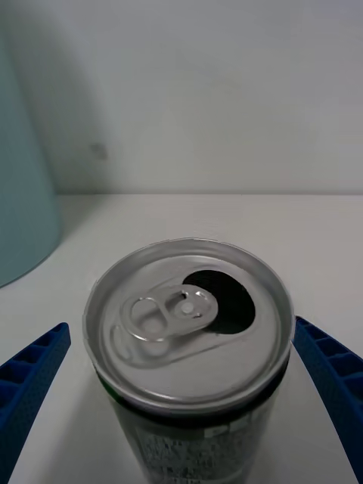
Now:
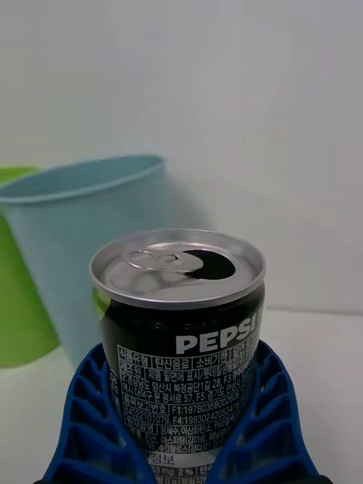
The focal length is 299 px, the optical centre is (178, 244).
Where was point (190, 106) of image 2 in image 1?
out of view
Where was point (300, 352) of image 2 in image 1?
[197, 230]
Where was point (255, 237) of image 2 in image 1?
[138, 84]
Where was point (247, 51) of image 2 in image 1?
out of view
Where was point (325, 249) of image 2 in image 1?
[228, 98]
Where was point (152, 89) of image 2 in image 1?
out of view
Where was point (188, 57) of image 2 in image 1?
out of view
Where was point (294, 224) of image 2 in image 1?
[189, 61]
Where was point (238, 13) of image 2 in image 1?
out of view
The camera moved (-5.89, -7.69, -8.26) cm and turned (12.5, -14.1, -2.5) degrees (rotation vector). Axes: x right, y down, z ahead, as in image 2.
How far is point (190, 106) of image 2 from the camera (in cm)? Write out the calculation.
Match in image 1: out of view, so can't triangulate
Estimated depth ≈ 33.5 cm
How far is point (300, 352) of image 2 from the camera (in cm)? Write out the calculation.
Match in image 1: (197, 230)
Lens distortion: small
Corrected for the turn = (197, 230) rotated by (-12.5, 14.1, 2.5) degrees = (274, 300)
Parallax in y = 300 − 352 = -52 px
Pixels from centre = 300 − 244 = 56 px
Depth = (focal length × move down − pixels from centre × move ahead) ÷ parallax = (299 × (-7.69) − 56 × (-8.26)) ÷ (-52) = (-2299.31 − (-462.56)) ÷ (-52) = -1836.75 ÷ (-52) = 35.3 cm
